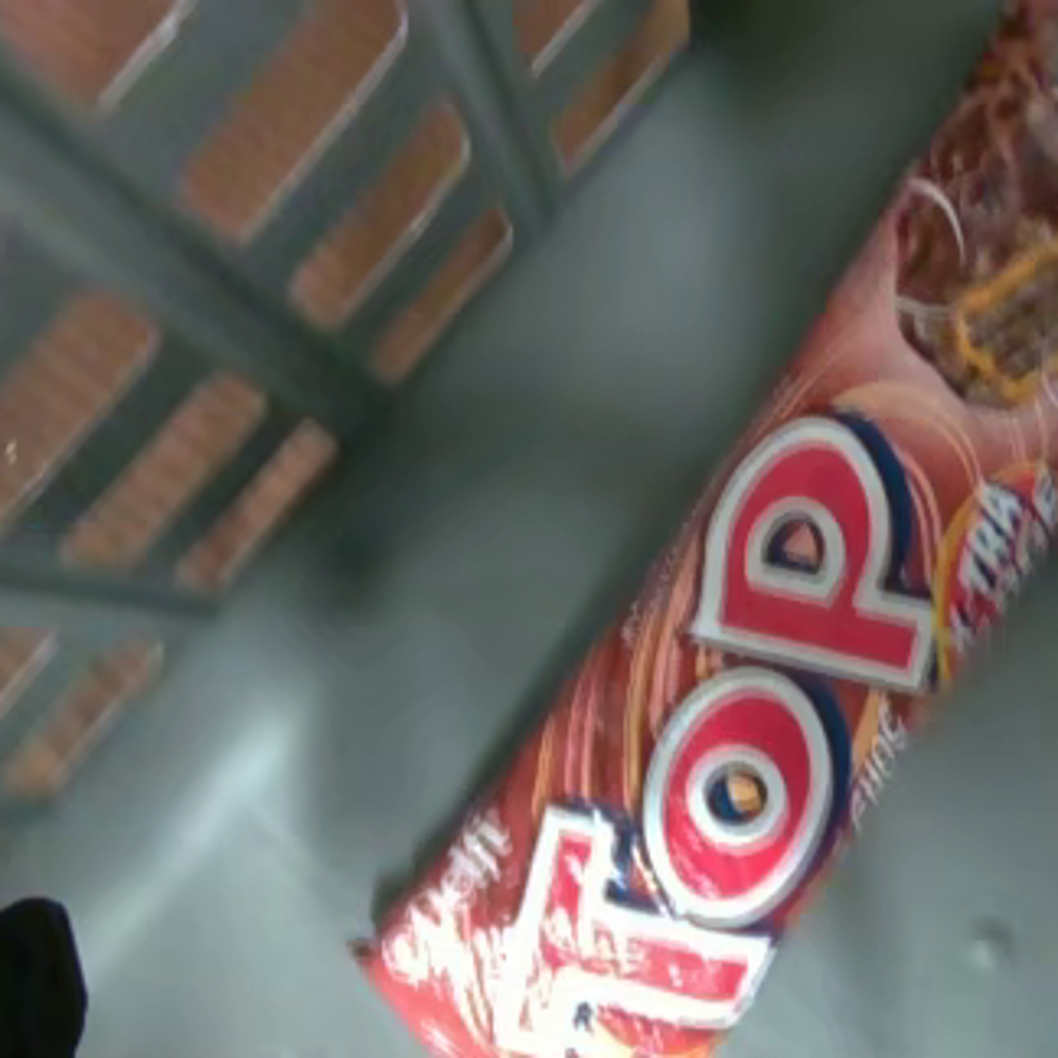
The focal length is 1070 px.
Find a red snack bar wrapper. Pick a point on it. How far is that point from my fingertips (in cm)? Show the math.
Where the fingertips would meet: pixel (562, 964), depth ≈ 9.5 cm
Red snack bar wrapper: pixel (576, 945), depth ≈ 13.9 cm
Ahead = object depth - fingertip depth = 13.9 - 9.5 = 4.4 cm
Right of the fingertips ≈ 0.1 cm
Down from the fingertips ≈ 1.3 cm
Distance = √(ahead² + right² + down²) = √(4.4² + 0.1² + 1.3²) = 4.6 cm
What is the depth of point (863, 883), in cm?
15.4
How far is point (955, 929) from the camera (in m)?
0.153
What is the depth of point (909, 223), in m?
0.143
